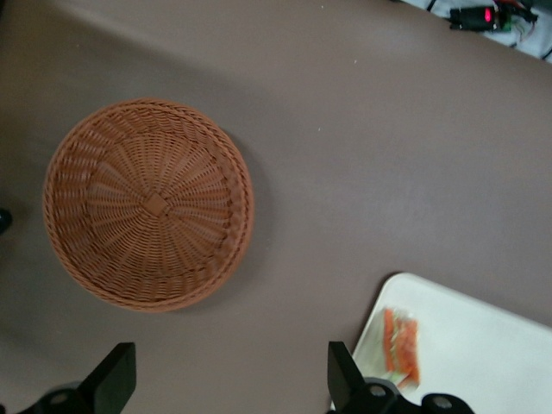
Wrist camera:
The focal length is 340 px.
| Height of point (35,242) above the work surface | 0.0 cm |
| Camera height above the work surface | 50.6 cm |
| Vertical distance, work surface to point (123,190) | 1.8 cm |
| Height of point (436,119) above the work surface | 0.0 cm |
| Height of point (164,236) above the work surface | 1.6 cm |
